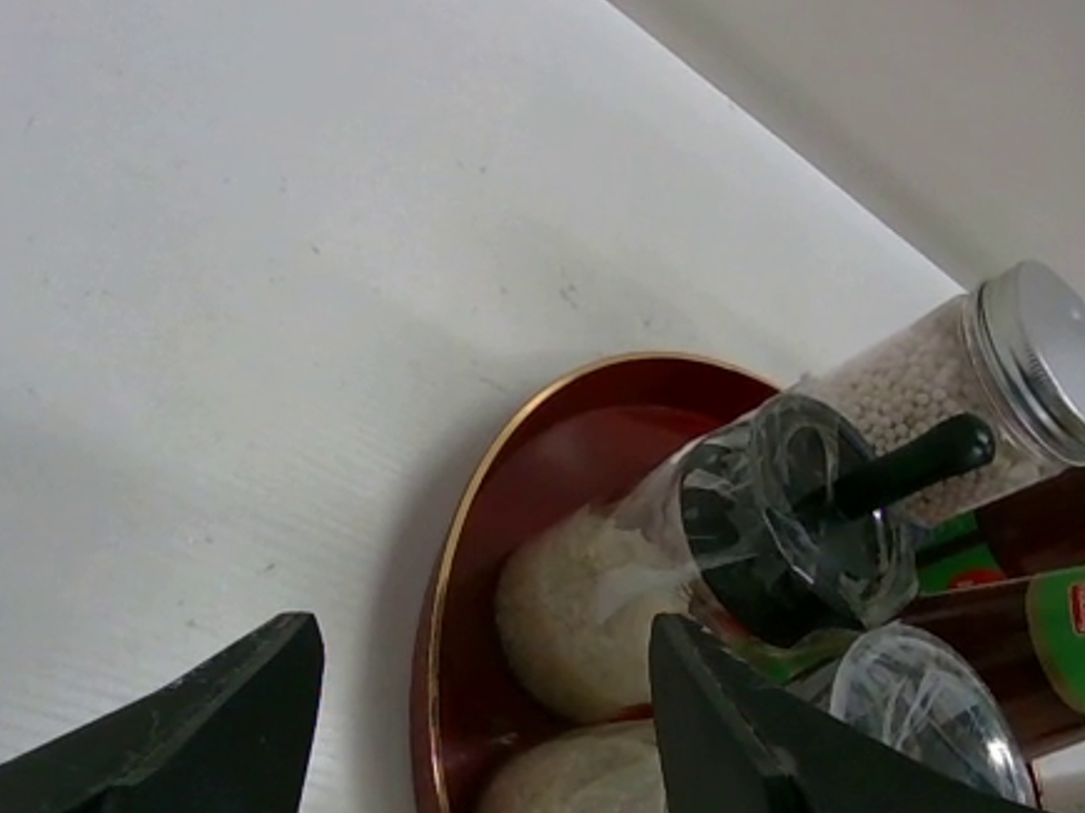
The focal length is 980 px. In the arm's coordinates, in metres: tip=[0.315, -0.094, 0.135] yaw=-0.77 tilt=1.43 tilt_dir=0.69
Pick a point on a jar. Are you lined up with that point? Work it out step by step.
Jar: at (1016, 352)
Where the gripper would land if lowered straight down: (196, 795)
Error right in the picture: about 0.144 m
Error up in the picture: about 0.104 m
Picture right, in the arm's axes = (cos(yaw), sin(yaw)) = (cos(-0.77), sin(-0.77)) = (0.718, -0.696)
Picture up, in the arm's axes = (-sin(yaw), cos(yaw)) = (0.696, 0.718)
Move = error right * picture right + error up * picture up = 0.144 * (0.718, -0.696) + 0.104 * (0.696, 0.718) = (0.176, -0.026) m
Goal = tip + move = (0.315, -0.094) + (0.176, -0.026) = (0.491, -0.120) m
Length of the move = sqrt(0.176^2 + (-0.026)^2) = 0.178 m
Lined up (within 0.02 m)? 0.178 >= 0.02, so no
